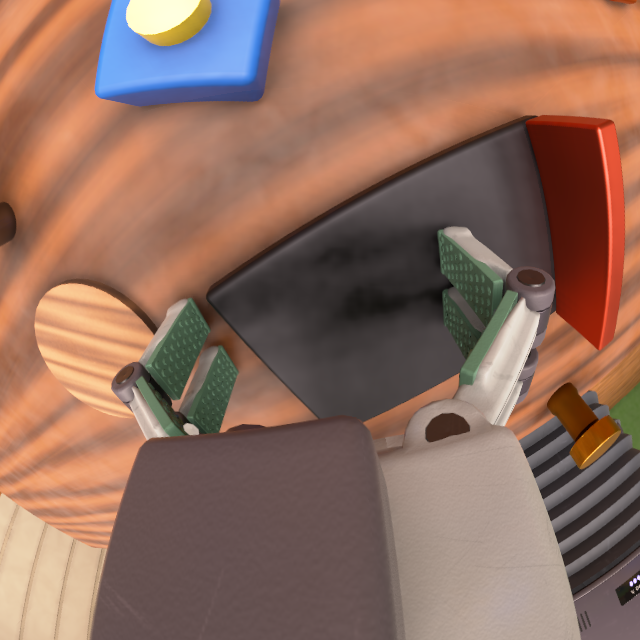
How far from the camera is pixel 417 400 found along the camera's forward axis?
189 millimetres

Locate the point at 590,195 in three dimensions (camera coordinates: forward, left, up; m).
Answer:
(0.077, -0.109, 0.050)

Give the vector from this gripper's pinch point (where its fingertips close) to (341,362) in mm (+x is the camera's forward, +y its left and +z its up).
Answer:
(11, -9, -26)

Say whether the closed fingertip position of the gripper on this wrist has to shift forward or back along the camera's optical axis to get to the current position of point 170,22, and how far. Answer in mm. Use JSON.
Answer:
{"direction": "back", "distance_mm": 96}

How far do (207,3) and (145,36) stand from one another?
1.9 centimetres

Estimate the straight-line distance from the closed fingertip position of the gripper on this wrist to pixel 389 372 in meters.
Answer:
0.052

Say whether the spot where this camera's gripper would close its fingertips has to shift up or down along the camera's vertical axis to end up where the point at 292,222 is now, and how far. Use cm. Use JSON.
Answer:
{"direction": "up", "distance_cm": 3.6}

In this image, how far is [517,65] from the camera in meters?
0.083

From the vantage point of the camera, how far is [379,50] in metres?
0.083

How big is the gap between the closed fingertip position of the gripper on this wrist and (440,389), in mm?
108

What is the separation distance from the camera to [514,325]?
0.063m

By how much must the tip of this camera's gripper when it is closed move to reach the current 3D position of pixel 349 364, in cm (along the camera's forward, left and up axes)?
(1.3, -1.4, -2.7)

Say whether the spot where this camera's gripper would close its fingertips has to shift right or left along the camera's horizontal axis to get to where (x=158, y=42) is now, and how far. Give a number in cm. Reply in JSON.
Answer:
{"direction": "left", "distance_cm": 4.7}

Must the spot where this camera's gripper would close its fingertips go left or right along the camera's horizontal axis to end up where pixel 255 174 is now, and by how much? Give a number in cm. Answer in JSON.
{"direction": "left", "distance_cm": 2.7}

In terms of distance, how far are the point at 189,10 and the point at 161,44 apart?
0.052ft

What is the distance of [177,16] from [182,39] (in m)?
0.011

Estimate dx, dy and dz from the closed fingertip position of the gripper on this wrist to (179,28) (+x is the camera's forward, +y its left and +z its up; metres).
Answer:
(-0.092, 0.038, 0.071)

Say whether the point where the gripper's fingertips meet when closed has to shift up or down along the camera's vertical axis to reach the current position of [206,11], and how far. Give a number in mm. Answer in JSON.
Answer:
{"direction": "up", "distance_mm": 80}

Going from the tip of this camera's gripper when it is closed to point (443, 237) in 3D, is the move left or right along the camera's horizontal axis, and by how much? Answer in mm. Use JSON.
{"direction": "right", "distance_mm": 48}

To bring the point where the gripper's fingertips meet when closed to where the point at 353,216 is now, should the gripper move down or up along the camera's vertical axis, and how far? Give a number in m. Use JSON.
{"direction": "up", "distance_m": 0.035}
